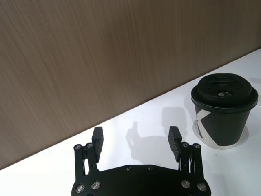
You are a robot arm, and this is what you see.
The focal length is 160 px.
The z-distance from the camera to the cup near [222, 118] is 22.5 cm.
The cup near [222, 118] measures 8.9 cm across.
